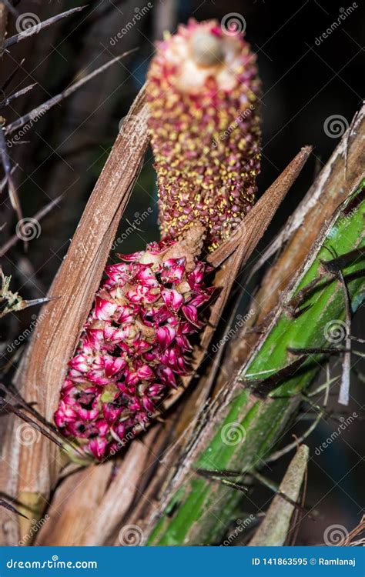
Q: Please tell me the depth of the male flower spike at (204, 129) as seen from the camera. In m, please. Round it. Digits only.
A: 0.24
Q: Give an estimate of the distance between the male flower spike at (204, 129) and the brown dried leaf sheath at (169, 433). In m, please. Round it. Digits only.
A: 0.13
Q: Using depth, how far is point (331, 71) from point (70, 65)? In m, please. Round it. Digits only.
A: 0.11
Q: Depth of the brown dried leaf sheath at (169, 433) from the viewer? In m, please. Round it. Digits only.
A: 0.32
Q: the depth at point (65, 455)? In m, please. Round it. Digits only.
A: 0.31
